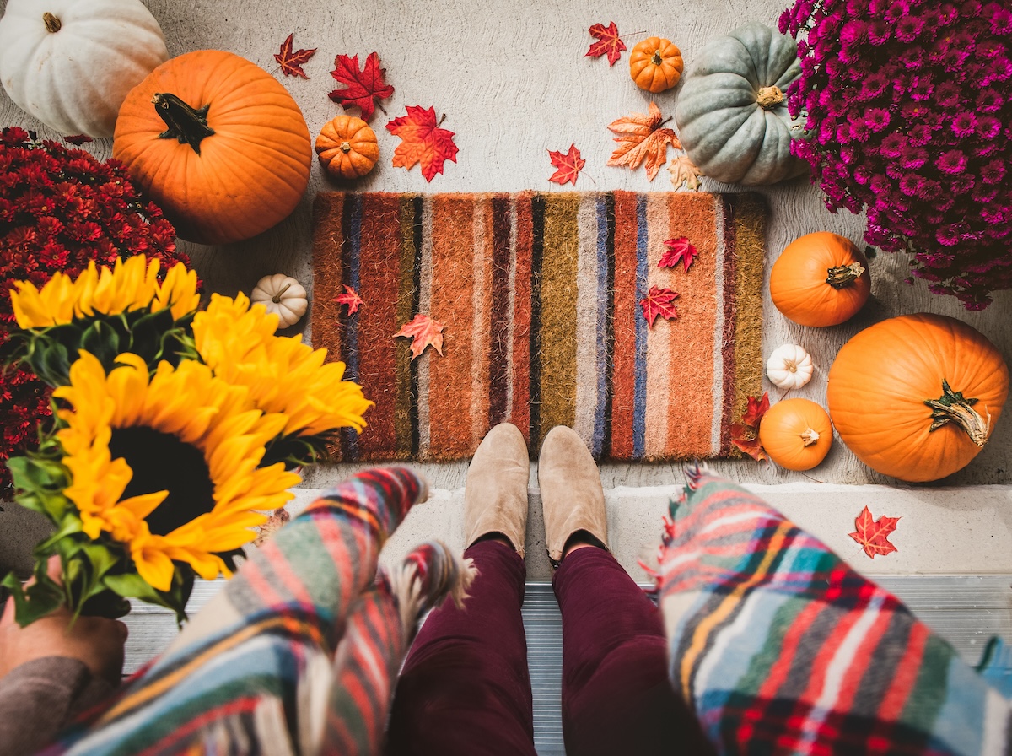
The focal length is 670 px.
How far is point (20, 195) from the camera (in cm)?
73.9
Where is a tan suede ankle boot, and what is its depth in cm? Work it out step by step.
Position in the image: (570, 491)
Endpoints: (561, 559), (562, 425)
Size in pixels = sqrt((562 - 561)^2 + (559 - 425)^2) = 134 px
True size: about 20.7 cm
Depth = focal length * true size / size in pixels = 670 * 20.7 / 134 = 103.5 cm
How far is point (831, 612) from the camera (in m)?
0.496
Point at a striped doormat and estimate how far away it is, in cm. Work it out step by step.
Position in the image: (542, 319)
Endpoints: (314, 310), (761, 328)
Size in pixels = sqrt((761 - 314)^2 + (328 - 310)^2) = 447 px
True size: about 75.1 cm
Depth = focal length * true size / size in pixels = 670 * 75.1 / 447 = 112.6 cm
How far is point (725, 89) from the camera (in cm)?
98.9
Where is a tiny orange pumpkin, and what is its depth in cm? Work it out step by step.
Position in the image: (820, 279)
Endpoints: (769, 292), (867, 269)
Size in pixels = sqrt((867 - 769)^2 + (292 - 269)^2) = 101 px
True size: about 15.3 cm
Depth = focal length * true size / size in pixels = 670 * 15.3 / 101 = 101.5 cm
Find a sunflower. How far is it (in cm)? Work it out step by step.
Position in the image: (167, 462)
Endpoints: (70, 378), (254, 536)
Size in pixels = sqrt((254 - 70)^2 + (536 - 378)^2) = 243 px
True size: about 18.3 cm
Depth = focal length * true size / size in pixels = 670 * 18.3 / 243 = 50.5 cm
